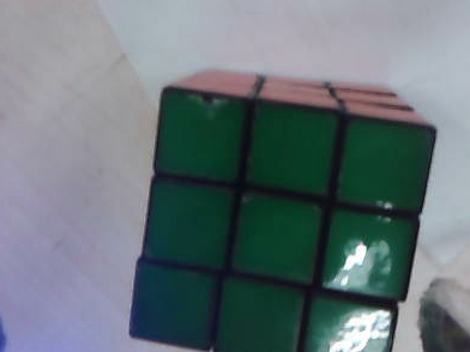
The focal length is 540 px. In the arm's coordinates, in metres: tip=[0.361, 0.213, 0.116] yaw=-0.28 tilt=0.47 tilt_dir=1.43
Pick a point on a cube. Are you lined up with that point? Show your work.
Cube: at (284, 238)
Where the gripper would land: (230, 258)
Error right in the image ≈ 0.012 m
Error up in the image ≈ 0.005 m
Image right, in the arm's axes = (cos(yaw), sin(yaw)) = (cos(-0.28), sin(-0.28)) = (0.961, -0.276)
Image up, in the arm's axes = (-sin(yaw), cos(yaw)) = (0.276, 0.961)
Move = error right × image right + error up × image up = 0.012 × (0.961, -0.276) + 0.005 × (0.276, 0.961) = (0.013, 0.001) m
Target = tip + move = (0.361, 0.213) + (0.013, 0.001) = (0.374, 0.214) m
Length of the move = √(0.013² + 0.001²) = 0.013 m
Lined up (within 0.02 m)? 0.013 < 0.02, so yes
